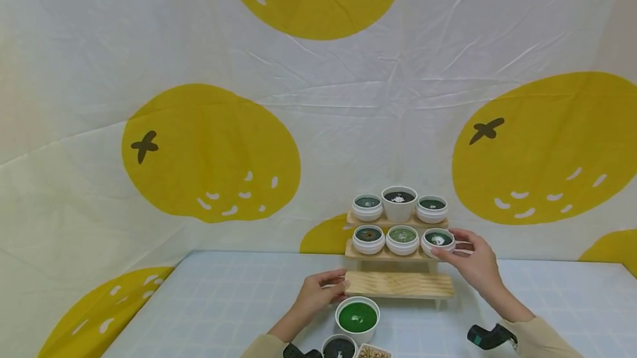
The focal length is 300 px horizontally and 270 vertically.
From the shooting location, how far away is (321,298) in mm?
495

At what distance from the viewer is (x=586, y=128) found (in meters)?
0.45

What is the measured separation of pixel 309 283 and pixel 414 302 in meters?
0.21

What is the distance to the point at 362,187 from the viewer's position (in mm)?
601

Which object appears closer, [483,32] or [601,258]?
[483,32]

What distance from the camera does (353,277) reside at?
0.56m

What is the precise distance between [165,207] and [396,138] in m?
0.50

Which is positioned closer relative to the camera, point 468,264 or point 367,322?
point 468,264

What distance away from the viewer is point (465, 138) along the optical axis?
19.79 inches

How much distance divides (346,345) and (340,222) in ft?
0.88

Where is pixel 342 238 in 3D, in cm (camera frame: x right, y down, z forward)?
(5.7, 15.5, 68.5)

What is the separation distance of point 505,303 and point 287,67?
520 millimetres

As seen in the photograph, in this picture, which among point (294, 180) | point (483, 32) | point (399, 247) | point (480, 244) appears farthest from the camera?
point (294, 180)

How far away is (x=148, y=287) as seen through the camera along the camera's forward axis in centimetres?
65.8

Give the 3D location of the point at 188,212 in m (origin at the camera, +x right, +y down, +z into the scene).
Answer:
(-0.278, 0.082, 0.685)

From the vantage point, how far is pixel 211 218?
0.70m

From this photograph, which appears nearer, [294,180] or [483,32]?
[483,32]

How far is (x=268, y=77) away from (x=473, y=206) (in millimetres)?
465

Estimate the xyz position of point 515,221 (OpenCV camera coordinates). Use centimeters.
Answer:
(40.7, 9.8, 56.9)

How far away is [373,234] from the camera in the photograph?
555 millimetres

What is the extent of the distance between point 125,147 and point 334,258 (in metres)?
0.47

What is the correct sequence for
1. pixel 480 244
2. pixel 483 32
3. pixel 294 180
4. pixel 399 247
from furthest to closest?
pixel 294 180 > pixel 399 247 > pixel 480 244 > pixel 483 32

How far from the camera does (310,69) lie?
49.1cm
